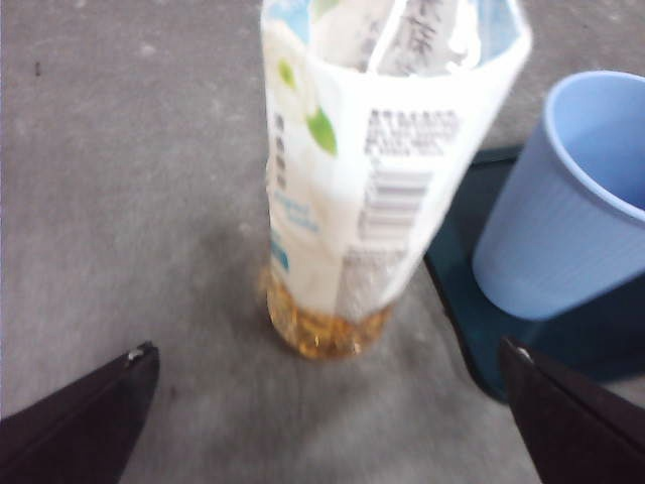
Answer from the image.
how far do I still have to push forward to be even with the bottle seen at <374, 182>
Answer: 1.0 centimetres
Lateral offset, tool tip to the bottle seen at <374, 182>?
Answer: 1.0 centimetres right
In the camera on the hand, the bottle seen at <374, 182> is how much up or down from the gripper center line?
1: 4.5 centimetres down
2: 4.5 centimetres up
Answer: 2: 4.5 centimetres up
